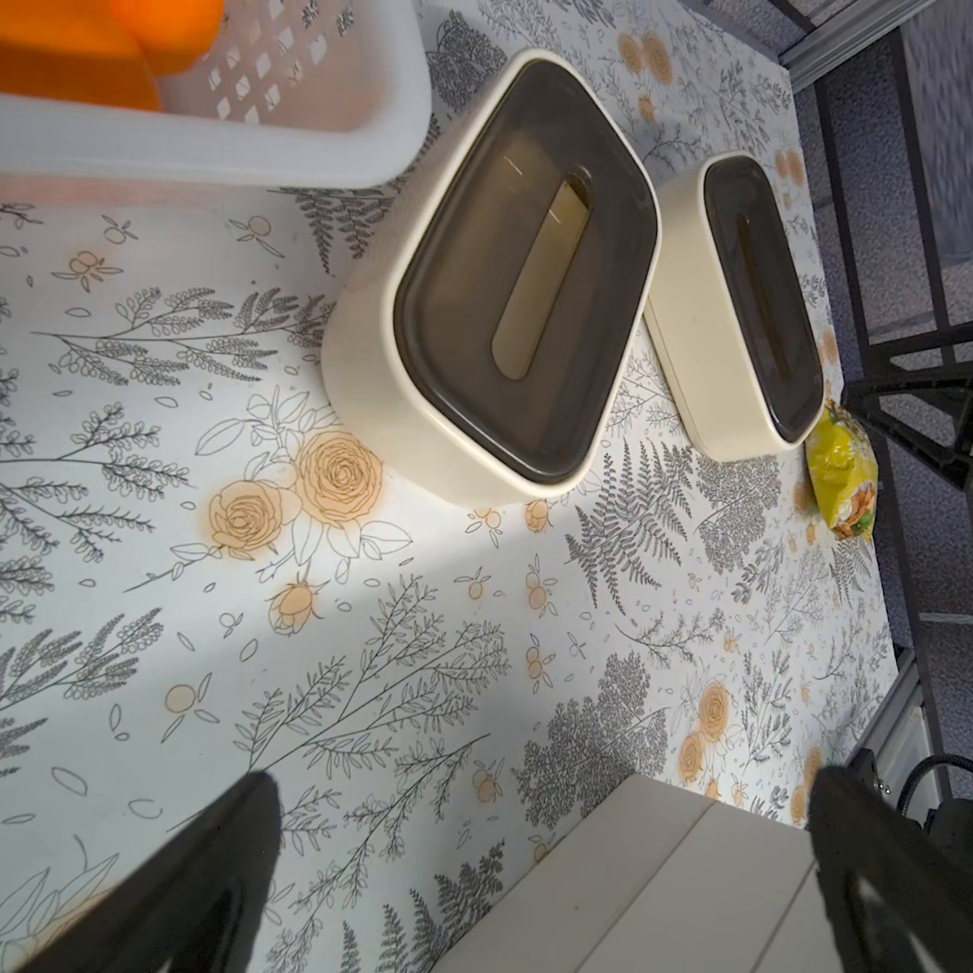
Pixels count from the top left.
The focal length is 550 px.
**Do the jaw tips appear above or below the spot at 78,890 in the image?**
Above

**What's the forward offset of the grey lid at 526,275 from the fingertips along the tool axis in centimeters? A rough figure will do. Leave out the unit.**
20

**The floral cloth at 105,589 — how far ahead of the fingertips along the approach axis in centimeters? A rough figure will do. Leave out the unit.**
9

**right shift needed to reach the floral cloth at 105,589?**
No

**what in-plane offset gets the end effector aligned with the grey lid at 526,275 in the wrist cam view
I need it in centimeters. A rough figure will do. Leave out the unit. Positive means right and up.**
[0, 5]

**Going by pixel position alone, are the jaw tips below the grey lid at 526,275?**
Yes

